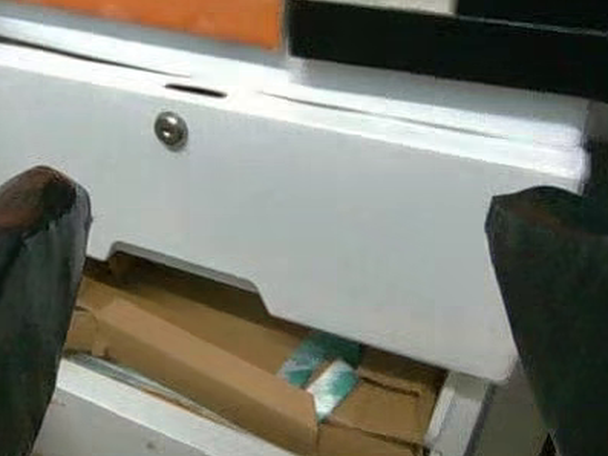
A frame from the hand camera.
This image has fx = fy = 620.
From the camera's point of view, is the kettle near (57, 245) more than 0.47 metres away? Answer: No kettle in view.
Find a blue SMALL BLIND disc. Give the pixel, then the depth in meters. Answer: Not in the image.
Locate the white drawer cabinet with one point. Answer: (333, 214)
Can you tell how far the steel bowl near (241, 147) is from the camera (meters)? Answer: Not in view.
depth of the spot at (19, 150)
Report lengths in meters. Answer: 0.384 metres.
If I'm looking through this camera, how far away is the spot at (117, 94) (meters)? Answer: 0.335 metres.
